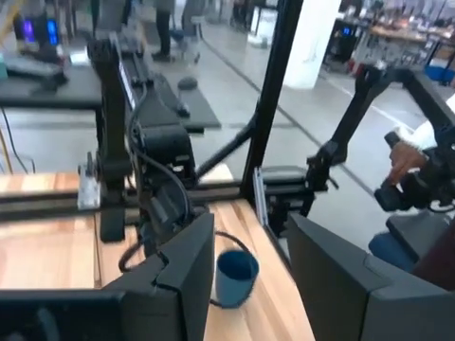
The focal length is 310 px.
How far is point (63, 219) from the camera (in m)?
0.708
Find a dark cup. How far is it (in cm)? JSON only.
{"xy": [237, 269], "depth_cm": 60.1}
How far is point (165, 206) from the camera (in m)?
0.385
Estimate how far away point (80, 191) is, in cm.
76.8
